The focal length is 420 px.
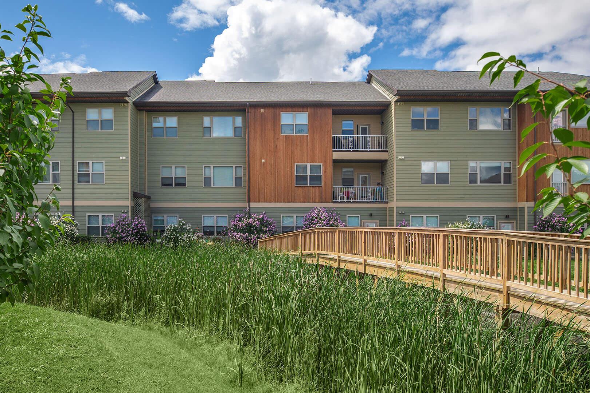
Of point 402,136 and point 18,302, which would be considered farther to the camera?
point 402,136

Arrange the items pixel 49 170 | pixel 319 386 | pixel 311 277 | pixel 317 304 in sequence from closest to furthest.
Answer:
pixel 319 386, pixel 317 304, pixel 311 277, pixel 49 170

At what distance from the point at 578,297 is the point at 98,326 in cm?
729

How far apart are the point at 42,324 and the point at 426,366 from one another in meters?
5.55

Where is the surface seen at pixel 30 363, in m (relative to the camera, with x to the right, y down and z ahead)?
(-3.31, 2.09, 4.83)

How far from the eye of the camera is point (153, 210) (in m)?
22.3

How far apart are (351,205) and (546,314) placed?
659 inches

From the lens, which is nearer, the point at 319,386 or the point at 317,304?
the point at 319,386

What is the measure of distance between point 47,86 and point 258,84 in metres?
24.0

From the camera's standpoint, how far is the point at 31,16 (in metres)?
2.89

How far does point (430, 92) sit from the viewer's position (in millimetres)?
22654

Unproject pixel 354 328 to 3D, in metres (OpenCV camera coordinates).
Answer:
(0.82, 1.85, 5.91)

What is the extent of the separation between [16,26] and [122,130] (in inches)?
778

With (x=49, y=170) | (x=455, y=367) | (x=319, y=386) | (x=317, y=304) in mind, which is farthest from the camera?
(x=49, y=170)

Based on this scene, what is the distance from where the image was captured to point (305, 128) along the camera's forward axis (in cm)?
2299

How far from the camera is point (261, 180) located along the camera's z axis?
2250 centimetres

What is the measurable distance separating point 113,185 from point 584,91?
2161cm

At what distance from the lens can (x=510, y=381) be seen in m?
4.52

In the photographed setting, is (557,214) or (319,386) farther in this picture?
(557,214)

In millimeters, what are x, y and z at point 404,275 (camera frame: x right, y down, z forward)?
(2200, 1633, 8786)

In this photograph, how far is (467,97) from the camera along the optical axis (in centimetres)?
2324

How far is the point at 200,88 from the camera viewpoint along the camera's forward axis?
82.2 ft

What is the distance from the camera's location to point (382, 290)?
22.5ft
